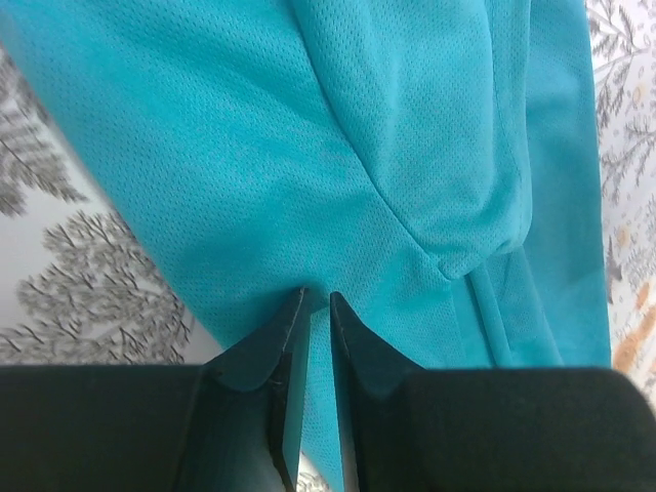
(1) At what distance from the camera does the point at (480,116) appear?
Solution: 6.7 inches
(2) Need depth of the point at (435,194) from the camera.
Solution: 6.5 inches
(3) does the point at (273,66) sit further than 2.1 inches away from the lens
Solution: Yes
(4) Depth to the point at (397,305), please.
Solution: 6.9 inches
